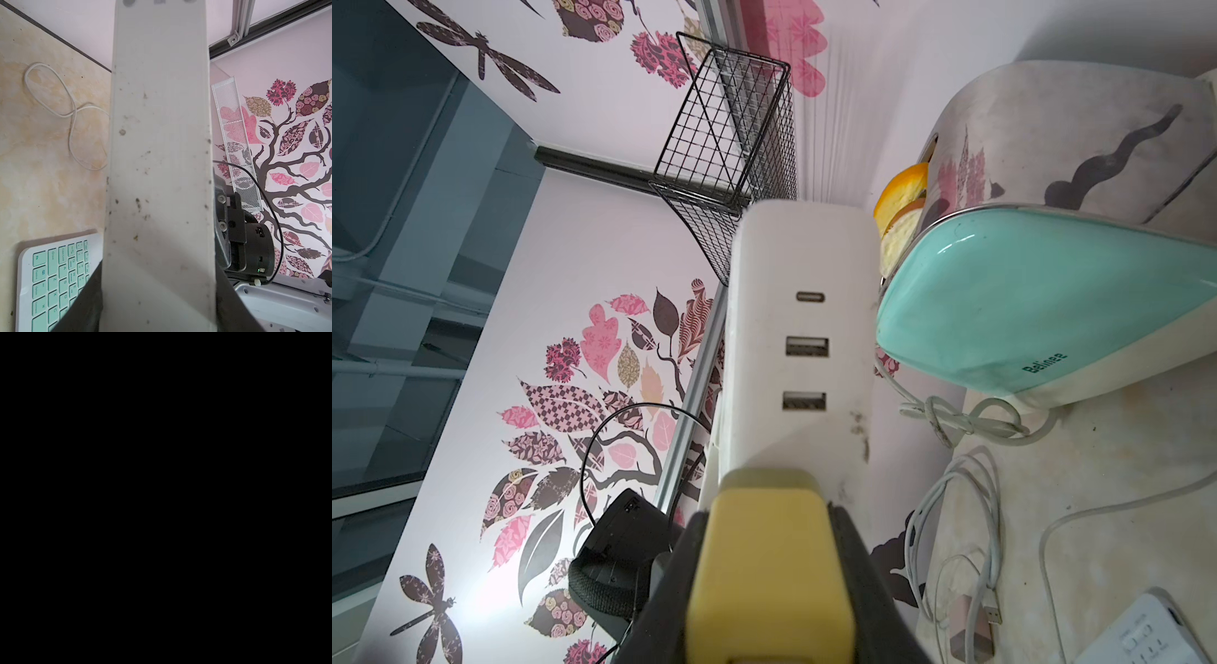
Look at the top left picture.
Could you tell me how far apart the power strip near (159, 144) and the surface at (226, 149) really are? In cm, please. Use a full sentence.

As the crow flies, the power strip near (159, 144) to the surface at (226, 149) is 69.5 centimeters.

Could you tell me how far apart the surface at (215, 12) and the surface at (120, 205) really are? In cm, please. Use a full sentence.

As the crow flies, the surface at (215, 12) to the surface at (120, 205) is 64.1 centimeters.

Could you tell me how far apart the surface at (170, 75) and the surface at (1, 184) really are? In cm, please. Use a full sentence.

As the crow flies, the surface at (170, 75) to the surface at (1, 184) is 26.1 centimeters.

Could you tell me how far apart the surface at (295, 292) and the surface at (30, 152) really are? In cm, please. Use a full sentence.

As the crow flies, the surface at (295, 292) to the surface at (30, 152) is 43.2 centimeters.

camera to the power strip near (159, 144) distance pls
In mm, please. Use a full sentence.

The camera sees the power strip near (159, 144) at a depth of 74 millimeters.

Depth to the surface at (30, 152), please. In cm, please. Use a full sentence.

The camera sees the surface at (30, 152) at a depth of 26.7 centimeters.

